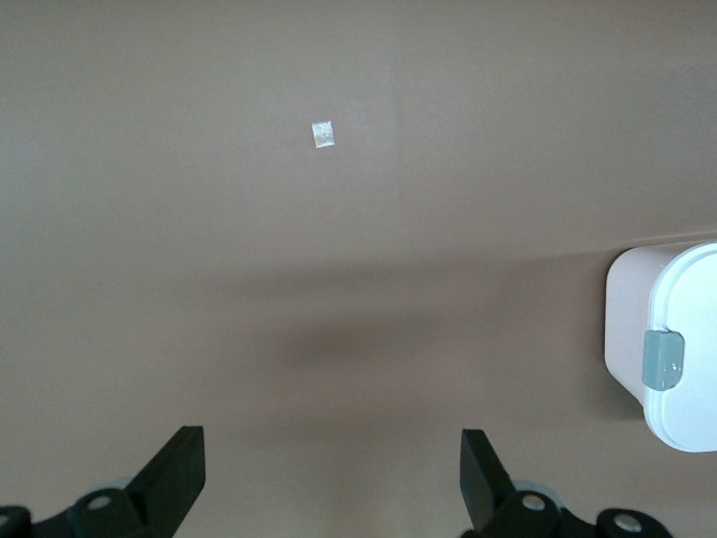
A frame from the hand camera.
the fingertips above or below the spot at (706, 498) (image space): Above
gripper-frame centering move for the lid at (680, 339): Right: 33 cm, down: 3 cm
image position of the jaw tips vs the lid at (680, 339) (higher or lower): Lower
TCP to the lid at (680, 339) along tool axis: 27 cm
